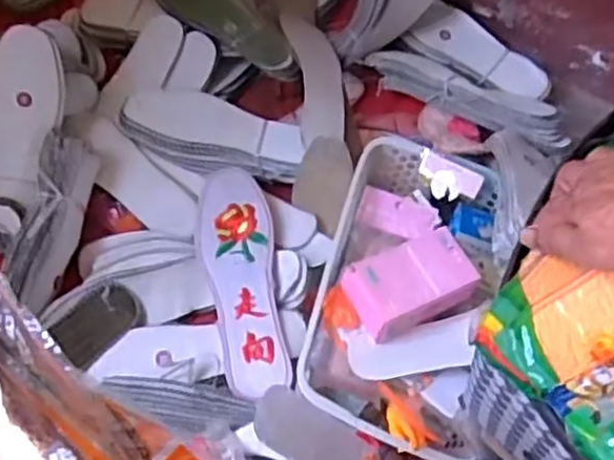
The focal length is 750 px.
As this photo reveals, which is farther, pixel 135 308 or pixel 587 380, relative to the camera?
pixel 135 308

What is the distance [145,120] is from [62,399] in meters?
0.62

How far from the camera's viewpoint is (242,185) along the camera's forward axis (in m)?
0.82

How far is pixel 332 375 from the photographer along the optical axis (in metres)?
0.69

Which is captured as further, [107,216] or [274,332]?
[107,216]

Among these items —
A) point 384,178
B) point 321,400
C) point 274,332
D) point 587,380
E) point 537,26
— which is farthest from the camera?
point 537,26

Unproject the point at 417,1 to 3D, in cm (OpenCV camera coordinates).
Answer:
(13.2, -27.1, 88.6)

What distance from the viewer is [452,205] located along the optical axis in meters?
0.79

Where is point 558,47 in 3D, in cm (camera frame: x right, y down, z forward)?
(31.6, -22.9, 92.9)

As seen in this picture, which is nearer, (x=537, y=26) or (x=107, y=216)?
(x=107, y=216)

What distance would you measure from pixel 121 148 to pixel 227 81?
0.15m

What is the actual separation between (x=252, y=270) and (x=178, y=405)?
0.16 meters

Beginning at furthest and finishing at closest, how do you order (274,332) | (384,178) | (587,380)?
1. (384,178)
2. (274,332)
3. (587,380)

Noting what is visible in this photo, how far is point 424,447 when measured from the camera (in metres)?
0.66

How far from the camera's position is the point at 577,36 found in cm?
90.1

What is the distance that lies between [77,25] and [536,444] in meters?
0.71

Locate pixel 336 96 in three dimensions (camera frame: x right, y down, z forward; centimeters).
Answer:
(3.5, -15.4, 86.4)

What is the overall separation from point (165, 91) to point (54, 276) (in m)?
0.25

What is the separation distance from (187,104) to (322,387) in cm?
37.2

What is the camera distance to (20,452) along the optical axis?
24.4 cm

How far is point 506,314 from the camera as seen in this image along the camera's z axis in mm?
472

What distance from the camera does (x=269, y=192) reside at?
85.2 centimetres

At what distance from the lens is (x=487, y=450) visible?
643 millimetres
